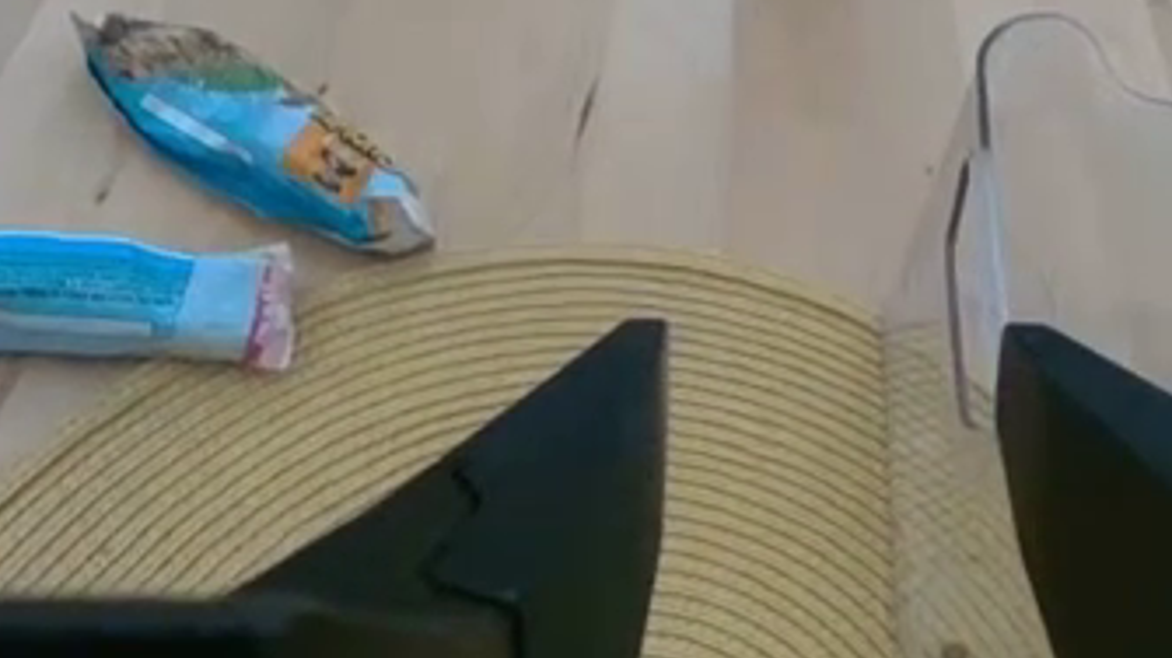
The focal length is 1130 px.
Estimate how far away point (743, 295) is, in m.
0.360
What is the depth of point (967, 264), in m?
0.270
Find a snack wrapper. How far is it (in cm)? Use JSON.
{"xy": [246, 131], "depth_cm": 33.5}
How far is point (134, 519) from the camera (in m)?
0.276
